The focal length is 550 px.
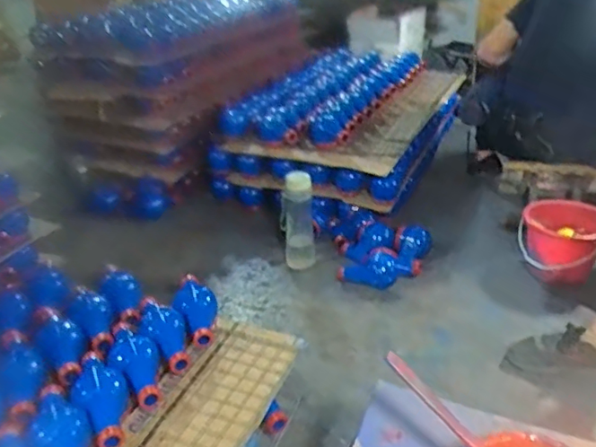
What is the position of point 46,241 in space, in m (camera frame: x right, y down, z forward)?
(-0.670, 0.049, 1.464)

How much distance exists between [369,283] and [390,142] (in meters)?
0.52

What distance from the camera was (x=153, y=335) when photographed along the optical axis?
3.444 ft

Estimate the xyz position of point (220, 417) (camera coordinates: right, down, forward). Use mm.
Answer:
(-137, 343, 970)

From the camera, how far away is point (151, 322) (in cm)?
106.3

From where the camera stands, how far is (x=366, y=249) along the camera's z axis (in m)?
1.51

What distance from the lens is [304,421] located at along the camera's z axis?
3.488 feet

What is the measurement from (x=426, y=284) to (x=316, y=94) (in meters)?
0.80

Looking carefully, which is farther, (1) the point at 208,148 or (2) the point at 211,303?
(1) the point at 208,148

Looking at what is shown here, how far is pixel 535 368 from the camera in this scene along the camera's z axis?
1139 mm

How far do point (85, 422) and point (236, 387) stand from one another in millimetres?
268

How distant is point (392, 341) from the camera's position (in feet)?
4.17

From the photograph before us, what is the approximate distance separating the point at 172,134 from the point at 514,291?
1.17 meters

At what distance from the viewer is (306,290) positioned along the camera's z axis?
4.747ft

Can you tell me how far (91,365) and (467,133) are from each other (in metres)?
1.75

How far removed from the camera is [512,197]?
1.78 meters

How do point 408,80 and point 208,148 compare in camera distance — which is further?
point 408,80

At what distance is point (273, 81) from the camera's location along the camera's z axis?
2024mm

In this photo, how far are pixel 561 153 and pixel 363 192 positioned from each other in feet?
1.80

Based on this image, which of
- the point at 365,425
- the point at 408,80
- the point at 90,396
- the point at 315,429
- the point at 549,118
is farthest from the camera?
the point at 408,80

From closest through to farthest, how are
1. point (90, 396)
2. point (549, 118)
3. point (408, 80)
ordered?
1. point (90, 396)
2. point (549, 118)
3. point (408, 80)

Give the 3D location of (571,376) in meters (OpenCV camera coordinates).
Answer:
(0.548, 0.307, 1.103)

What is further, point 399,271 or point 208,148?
point 208,148
